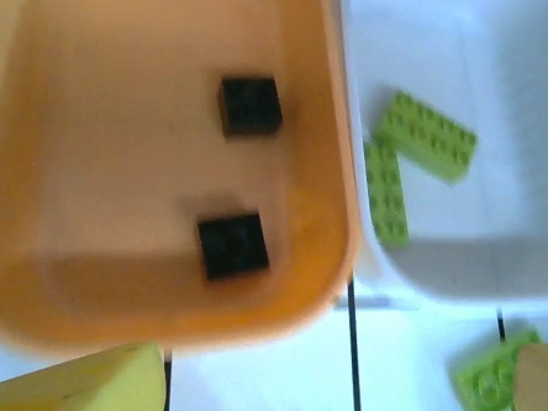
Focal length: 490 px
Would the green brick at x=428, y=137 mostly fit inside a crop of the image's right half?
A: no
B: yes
B
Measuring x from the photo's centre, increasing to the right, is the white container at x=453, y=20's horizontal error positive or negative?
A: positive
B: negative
A
